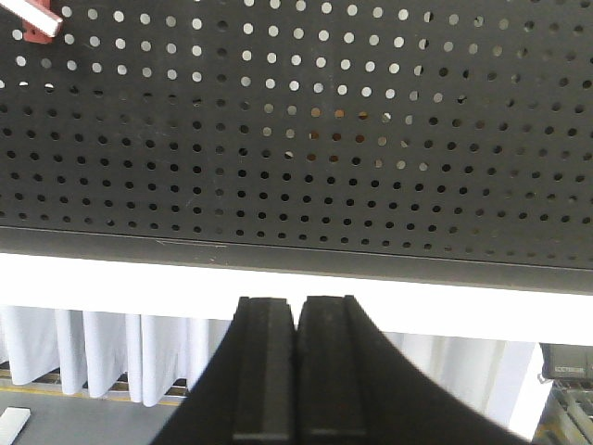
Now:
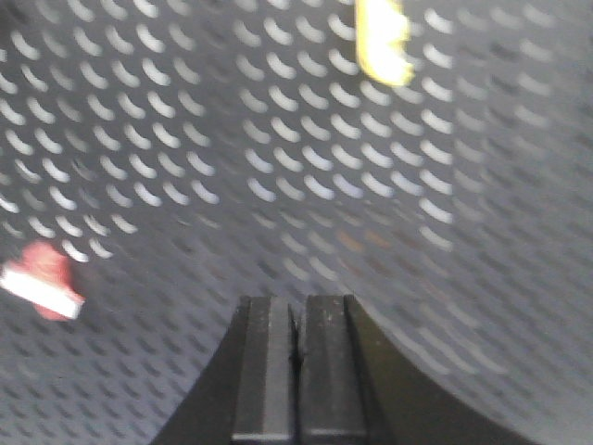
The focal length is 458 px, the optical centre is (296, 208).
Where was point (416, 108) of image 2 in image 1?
out of view
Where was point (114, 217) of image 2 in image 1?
out of view
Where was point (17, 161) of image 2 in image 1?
out of view
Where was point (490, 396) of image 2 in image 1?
[418, 172]
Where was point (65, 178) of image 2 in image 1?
out of view
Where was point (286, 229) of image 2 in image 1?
out of view
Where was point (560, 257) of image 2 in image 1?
[495, 38]
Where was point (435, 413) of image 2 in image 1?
on the gripper
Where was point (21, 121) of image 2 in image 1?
out of view
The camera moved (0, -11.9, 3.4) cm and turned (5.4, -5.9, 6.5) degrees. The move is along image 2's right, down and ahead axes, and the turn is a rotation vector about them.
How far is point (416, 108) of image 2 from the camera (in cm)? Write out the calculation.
Match in image 1: out of view, so can't triangulate
Depth by eye ≈ 23.1 cm
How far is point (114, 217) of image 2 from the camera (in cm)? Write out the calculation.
Match in image 1: out of view, so can't triangulate
Depth by eye ≈ 25.9 cm
